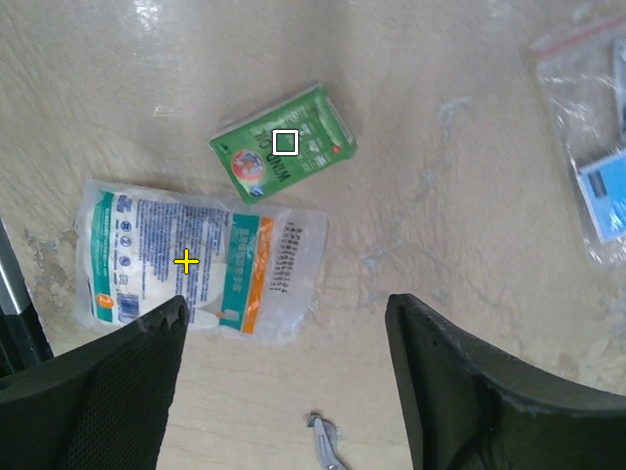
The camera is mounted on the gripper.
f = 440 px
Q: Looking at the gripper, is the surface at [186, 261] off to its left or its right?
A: Left.
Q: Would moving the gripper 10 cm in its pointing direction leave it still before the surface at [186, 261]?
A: No.
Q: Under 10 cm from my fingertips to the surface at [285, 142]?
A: Yes.
